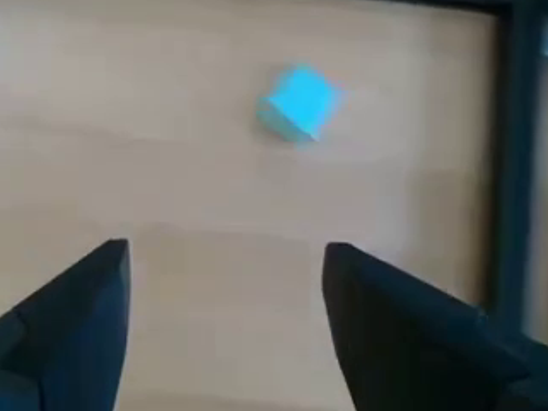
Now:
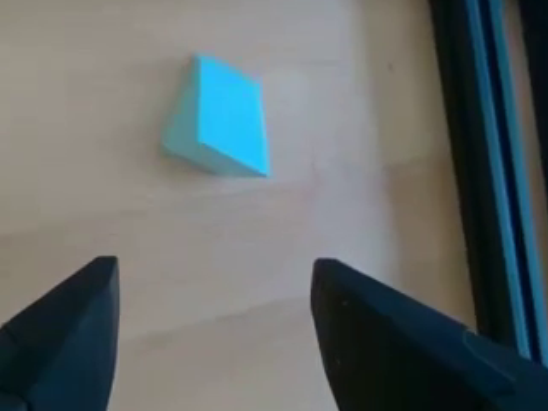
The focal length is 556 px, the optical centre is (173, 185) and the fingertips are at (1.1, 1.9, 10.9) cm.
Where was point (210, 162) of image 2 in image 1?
[286, 132]
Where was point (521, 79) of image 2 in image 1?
out of view
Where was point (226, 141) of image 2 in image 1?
[301, 121]
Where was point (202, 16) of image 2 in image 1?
[306, 40]
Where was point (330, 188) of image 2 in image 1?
[370, 170]
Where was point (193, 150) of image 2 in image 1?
[276, 123]
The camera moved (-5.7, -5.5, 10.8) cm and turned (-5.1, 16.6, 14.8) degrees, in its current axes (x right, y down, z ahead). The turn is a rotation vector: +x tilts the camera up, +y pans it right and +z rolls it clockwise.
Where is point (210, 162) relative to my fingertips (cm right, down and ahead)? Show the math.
Match in image 1: (286, 132)
Lens distortion: small
With the camera's turn undone = (286, 132) rotated by (5.1, -16.6, -14.8) degrees = (102, 76)
Disparity in x = 102 - 210 = -108 px
Pixels from centre = 102 - 173 = -71 px
Depth = (focal length × move right - pixels from centre × move ahead) / disparity = (556 × (-5.7) - (-71) × 10.8) / (-108) = (-3169.2 - (-766.8)) / (-108) = -2402.4 / (-108) = 22.2 cm
Right of the camera = (x - centre x) × depth / focal length = (210 - 173) × 22.2 / 556 = 1.5 cm
Down from the camera = (y - centre y) × depth / focal length = (162 - 185) × 22.2 / 556 = -0.9 cm
Offset = (right, down, depth) - fingertips = (1.5, -0.9, 22.2) - (1.1, 1.9, 10.9) = (0.4, -2.8, 11.3) cm
Between the fingers? no
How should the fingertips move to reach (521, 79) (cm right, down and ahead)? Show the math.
Match in image 1: out of view, so can't triangulate
Estimated depth ≈ 26.0 cm
Right of the camera ≈ 16.5 cm
Down from the camera ≈ -5.0 cm
Offset = (right, down, depth) - fingertips = (16.5, -5.0, 26.0) - (1.1, 1.9, 10.9) = (15.4, -6.9, 15.1) cm
Between the fingers? no
